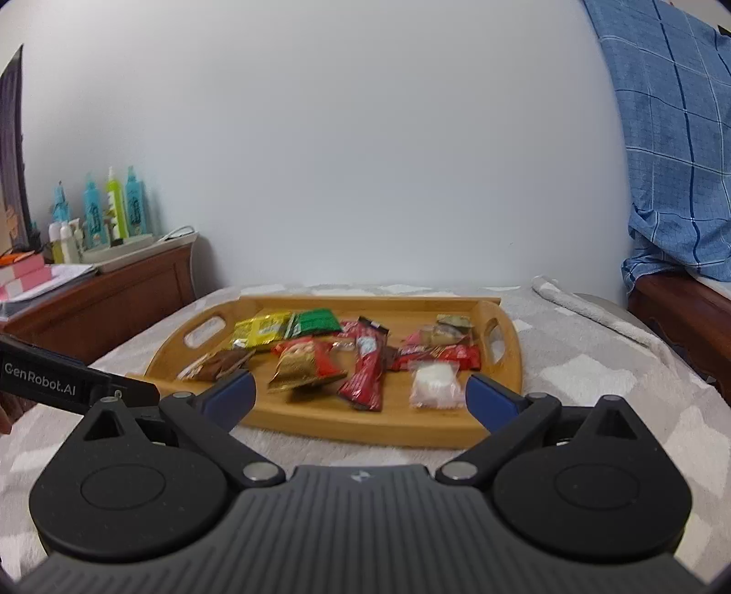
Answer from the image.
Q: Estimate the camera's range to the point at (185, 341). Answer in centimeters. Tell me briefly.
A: The camera sees the point at (185, 341) at a depth of 35.9 cm.
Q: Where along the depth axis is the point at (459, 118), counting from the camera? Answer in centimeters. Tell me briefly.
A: The range from the camera to the point at (459, 118) is 55.5 cm.
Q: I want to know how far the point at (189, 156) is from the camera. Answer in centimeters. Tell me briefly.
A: Seen from the camera, the point at (189, 156) lies at a depth of 70.5 cm.
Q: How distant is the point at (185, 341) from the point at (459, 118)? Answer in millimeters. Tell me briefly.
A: The estimated distance from the point at (185, 341) to the point at (459, 118) is 576 mm.
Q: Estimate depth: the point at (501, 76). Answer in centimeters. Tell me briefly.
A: The camera is separated from the point at (501, 76) by 50.5 cm.
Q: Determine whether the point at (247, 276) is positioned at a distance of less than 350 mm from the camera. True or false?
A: false
